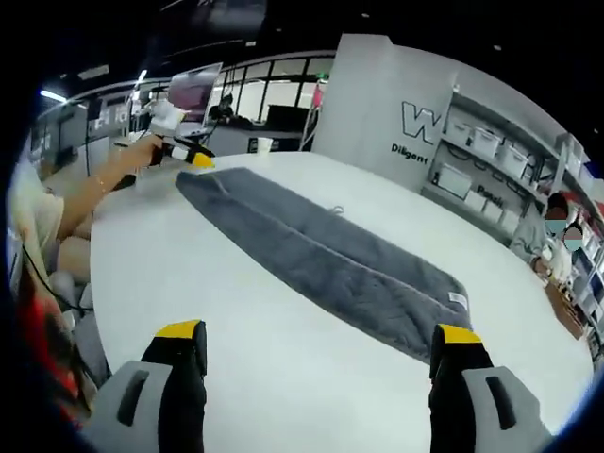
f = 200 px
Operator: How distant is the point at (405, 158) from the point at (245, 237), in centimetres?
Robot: 260.3
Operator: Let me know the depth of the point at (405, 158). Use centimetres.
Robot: 229.5
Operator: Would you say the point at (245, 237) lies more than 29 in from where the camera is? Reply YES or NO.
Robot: NO
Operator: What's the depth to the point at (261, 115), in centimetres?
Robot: 390.7
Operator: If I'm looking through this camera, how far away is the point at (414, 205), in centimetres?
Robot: 72.7
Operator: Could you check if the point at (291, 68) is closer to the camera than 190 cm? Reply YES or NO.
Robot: NO
